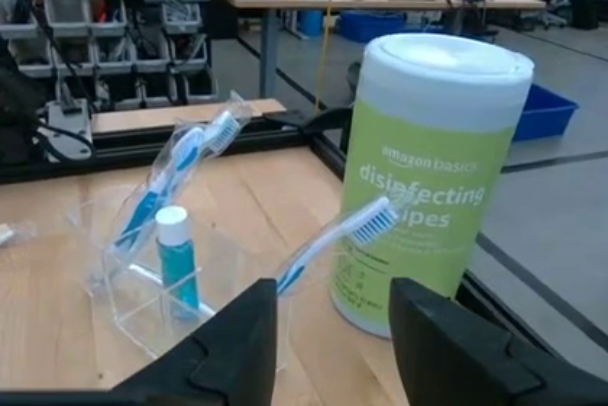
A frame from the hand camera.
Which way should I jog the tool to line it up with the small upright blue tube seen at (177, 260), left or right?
Left
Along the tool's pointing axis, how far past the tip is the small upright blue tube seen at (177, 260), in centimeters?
20.6 cm
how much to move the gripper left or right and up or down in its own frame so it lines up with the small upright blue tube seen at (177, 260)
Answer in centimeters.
9.0 cm left, 9.2 cm down
